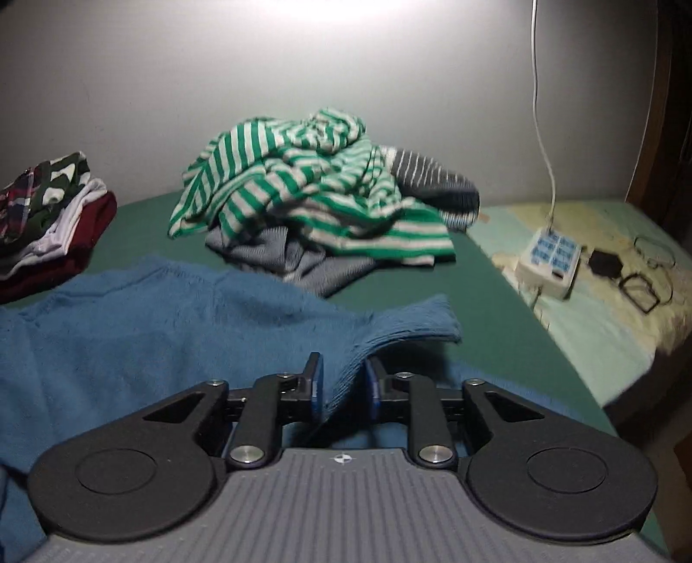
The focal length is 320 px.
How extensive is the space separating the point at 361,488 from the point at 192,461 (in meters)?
0.03

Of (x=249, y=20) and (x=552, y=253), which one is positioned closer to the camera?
(x=249, y=20)

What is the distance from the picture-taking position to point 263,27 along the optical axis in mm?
362

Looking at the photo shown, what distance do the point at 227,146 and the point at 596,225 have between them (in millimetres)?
811

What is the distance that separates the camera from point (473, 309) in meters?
0.25

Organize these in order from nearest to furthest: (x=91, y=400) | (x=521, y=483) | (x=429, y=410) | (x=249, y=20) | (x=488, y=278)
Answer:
(x=521, y=483)
(x=429, y=410)
(x=91, y=400)
(x=488, y=278)
(x=249, y=20)

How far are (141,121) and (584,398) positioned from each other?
0.65m

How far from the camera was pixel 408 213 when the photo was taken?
30.7 centimetres

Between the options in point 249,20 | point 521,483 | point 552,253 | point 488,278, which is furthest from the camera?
point 552,253

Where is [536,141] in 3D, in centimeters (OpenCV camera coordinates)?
(43.8, -31.4, 58.6)

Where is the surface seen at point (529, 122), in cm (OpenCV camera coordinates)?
(40.4, -34.2, 55.4)

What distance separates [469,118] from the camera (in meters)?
0.53

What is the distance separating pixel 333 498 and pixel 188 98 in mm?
535

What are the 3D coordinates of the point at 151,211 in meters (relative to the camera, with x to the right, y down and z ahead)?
(-0.301, -0.106, 0.430)

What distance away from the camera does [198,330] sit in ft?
0.76

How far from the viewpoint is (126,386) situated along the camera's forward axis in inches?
7.61

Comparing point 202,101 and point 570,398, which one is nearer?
point 570,398

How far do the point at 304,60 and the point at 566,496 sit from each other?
54.2 cm

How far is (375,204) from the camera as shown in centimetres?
29.4

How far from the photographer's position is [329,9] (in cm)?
36.3

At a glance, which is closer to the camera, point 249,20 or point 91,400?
point 91,400

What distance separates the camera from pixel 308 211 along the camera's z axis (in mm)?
290

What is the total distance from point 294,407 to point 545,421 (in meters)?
0.07
